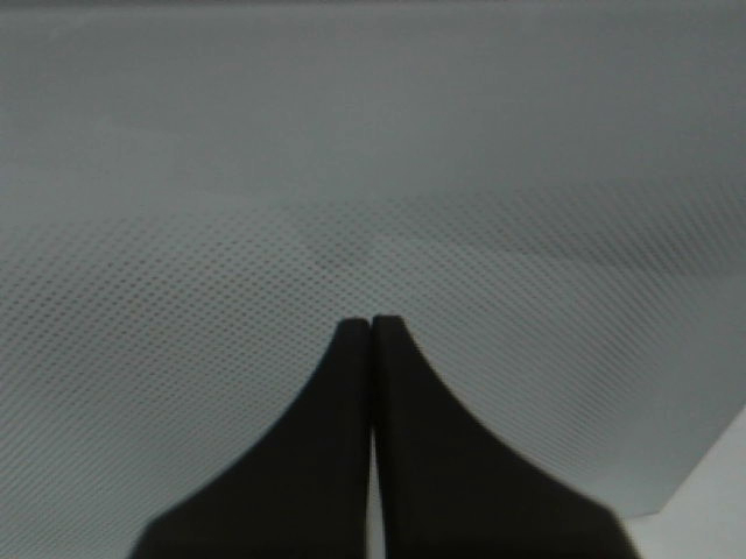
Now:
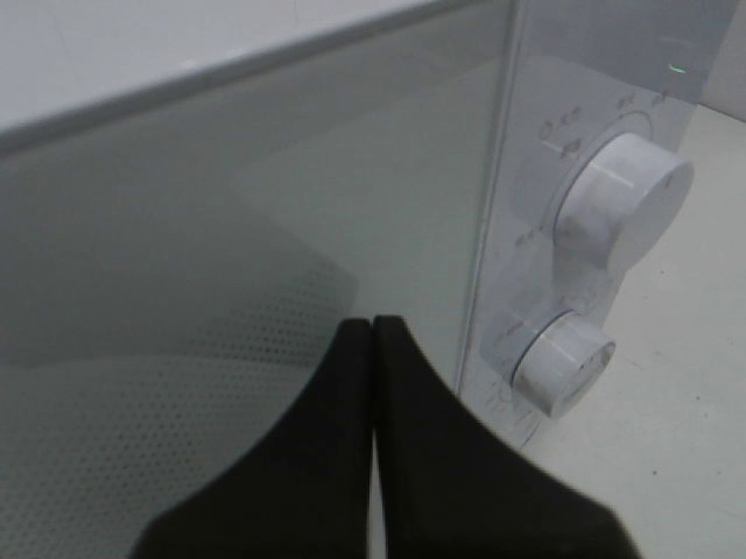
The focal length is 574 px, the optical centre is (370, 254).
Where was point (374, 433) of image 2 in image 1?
on the gripper
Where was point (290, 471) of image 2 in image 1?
on the gripper
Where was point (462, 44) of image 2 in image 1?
out of view
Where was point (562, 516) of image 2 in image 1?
on the gripper
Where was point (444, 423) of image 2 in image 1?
on the gripper
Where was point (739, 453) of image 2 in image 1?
out of view
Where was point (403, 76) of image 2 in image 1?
out of view
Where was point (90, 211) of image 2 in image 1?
out of view
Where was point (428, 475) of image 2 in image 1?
on the gripper
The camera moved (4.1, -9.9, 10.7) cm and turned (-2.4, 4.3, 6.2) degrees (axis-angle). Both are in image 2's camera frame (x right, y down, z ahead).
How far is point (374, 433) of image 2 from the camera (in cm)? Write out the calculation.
Same point in image 1: it moves with the camera, so can't triangulate
Depth ~ 10.8 cm
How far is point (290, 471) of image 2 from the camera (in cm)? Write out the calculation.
Same point in image 1: it moves with the camera, so can't triangulate
Depth ~ 6.8 cm
